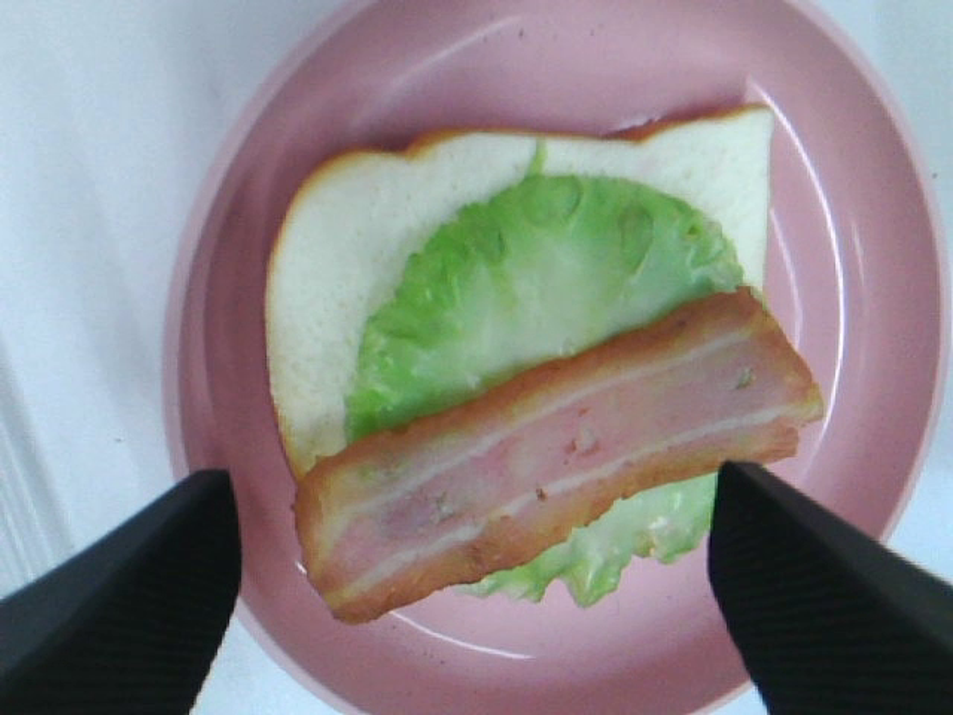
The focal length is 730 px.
| camera depth of the plate near (x=389, y=73) (centimetres) | 18 |
| camera depth of the bacon near (x=438, y=502) (centimetres) | 17 |
| camera depth of the sandwich near (x=527, y=343) (centimetres) | 18 |
| the bacon near (x=438, y=502) length estimate (centimetres) | 13 |
